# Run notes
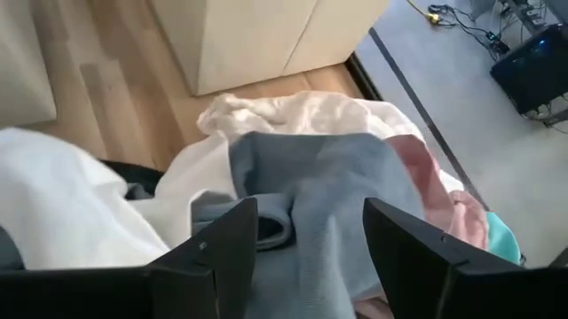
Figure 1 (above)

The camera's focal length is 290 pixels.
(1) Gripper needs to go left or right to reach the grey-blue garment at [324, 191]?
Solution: Right.
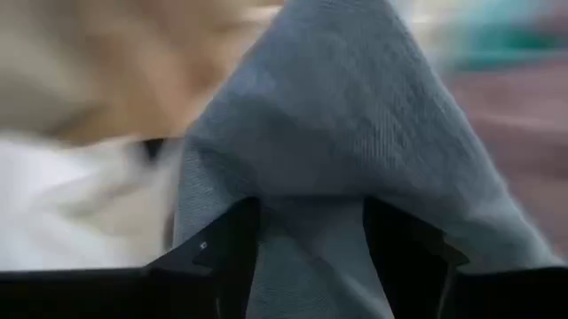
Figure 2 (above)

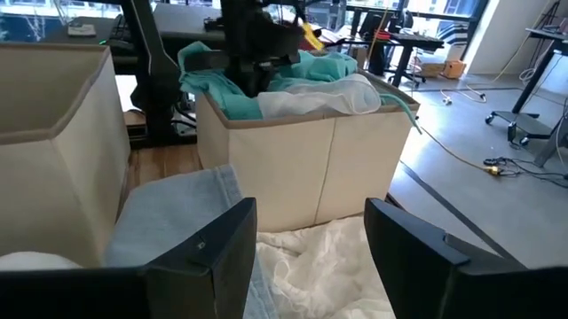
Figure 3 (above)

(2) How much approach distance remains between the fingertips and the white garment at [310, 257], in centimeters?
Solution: 21.0 centimetres.
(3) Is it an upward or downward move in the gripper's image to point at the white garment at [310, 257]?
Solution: Down.
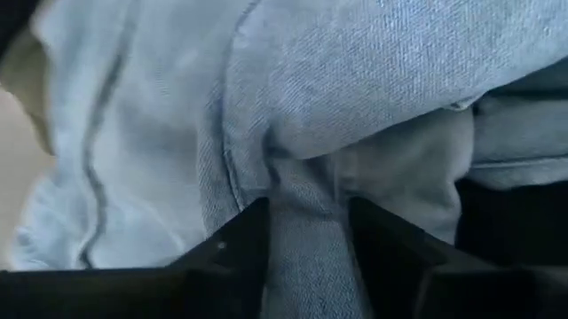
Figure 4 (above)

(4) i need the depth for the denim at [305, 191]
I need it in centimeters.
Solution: 10.4 centimetres.
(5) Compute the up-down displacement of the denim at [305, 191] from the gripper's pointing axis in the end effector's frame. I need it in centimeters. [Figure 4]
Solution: Up by 0.8 centimetres.
